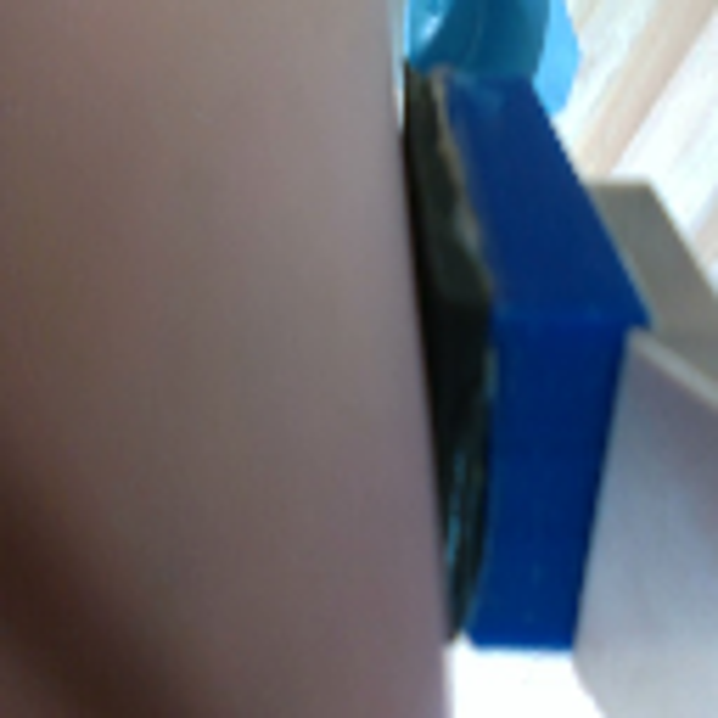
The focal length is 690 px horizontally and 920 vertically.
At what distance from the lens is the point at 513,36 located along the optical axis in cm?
39.6

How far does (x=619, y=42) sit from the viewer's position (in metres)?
0.459

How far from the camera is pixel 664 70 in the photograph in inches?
18.46

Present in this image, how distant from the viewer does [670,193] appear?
49.5 cm

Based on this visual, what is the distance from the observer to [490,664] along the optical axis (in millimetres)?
589

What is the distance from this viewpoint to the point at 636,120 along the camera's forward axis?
0.476 m

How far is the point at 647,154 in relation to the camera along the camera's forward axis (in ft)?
1.588

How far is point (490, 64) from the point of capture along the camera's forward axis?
420mm
